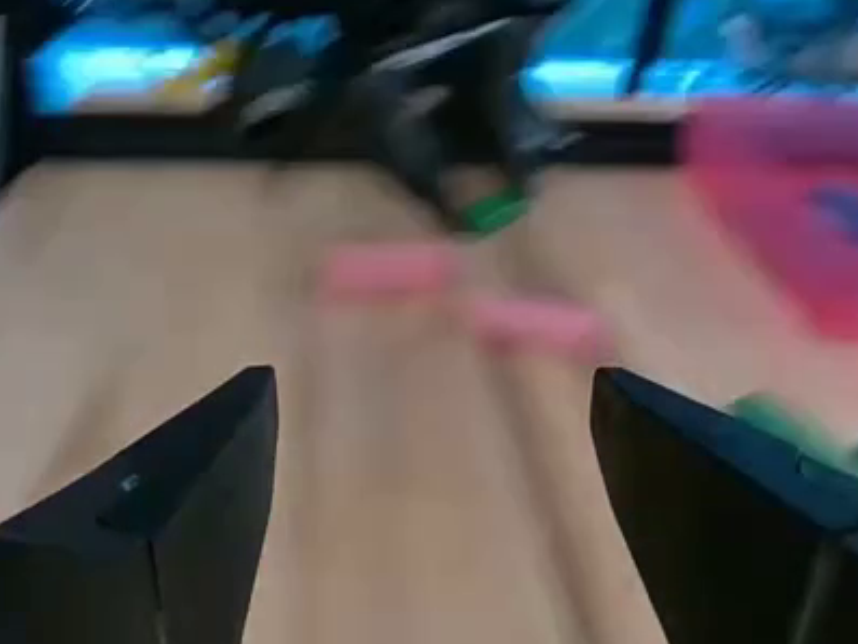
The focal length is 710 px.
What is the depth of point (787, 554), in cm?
6.5
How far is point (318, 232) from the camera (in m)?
0.488
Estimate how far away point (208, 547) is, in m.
0.074
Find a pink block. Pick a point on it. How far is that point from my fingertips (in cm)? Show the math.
Where the fingertips would meet: at (455, 395), depth ≈ 10.9 cm
Pink block: at (383, 271), depth ≈ 45.2 cm
Ahead = object depth − fingertip depth = 45.2 − 10.9 = 34.3 cm
Right of the fingertips ≈ -1.2 cm
Down from the fingertips ≈ -2.1 cm
Distance = √(ahead² + right² + down²) = √(34.3² + (-1.2)² + (-2.1)²) = 34.4 cm
